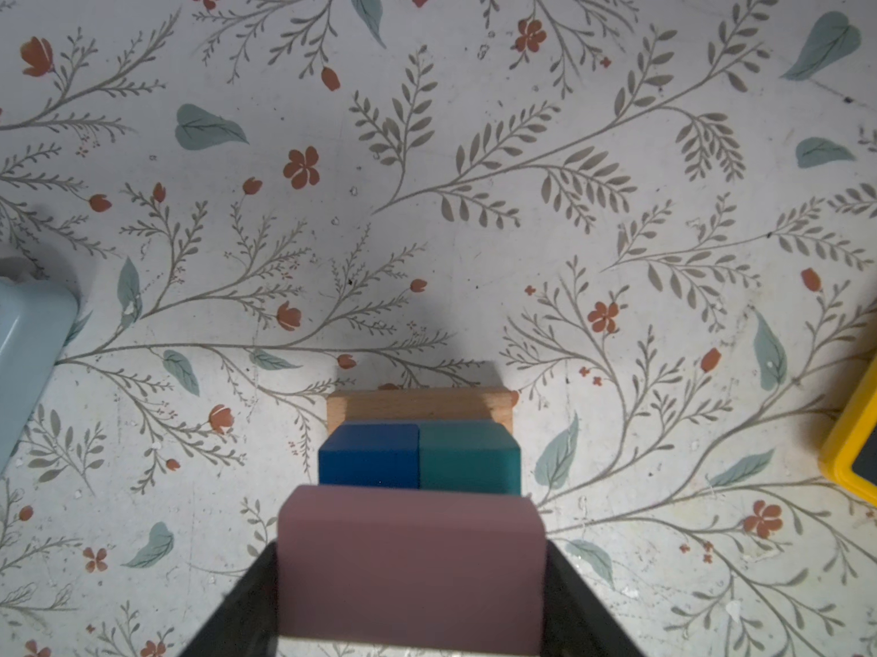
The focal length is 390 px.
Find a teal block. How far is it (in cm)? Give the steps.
Pixel: (470, 454)
Edge pixels: (419, 458), (520, 458)
Span in pixels = 520 − 419 = 101 px
Actual span ≈ 2.8 cm
Distance from the camera = focal length × actual span / span in pixels = 390 × 2.8 / 101 = 10.8 cm
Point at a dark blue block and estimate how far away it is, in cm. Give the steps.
Pixel: (370, 454)
Edge pixels: (318, 455), (418, 456)
Span in pixels = √((418 − 318)² + (456 − 455)²) = 100 px
Actual span ≈ 2.8 cm
Distance from the camera = focal length × actual span / span in pixels = 390 × 2.8 / 100 = 10.9 cm
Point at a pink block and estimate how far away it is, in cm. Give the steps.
Pixel: (401, 566)
Edge pixels: (278, 560), (543, 576)
Span in pixels = √((543 − 278)² + (576 − 560)²) = 265 px
Actual span ≈ 5.9 cm
Distance from the camera = focal length × actual span / span in pixels = 390 × 5.9 / 265 = 8.7 cm
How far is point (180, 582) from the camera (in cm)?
17.9
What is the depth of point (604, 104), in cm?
16.0
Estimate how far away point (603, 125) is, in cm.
16.1
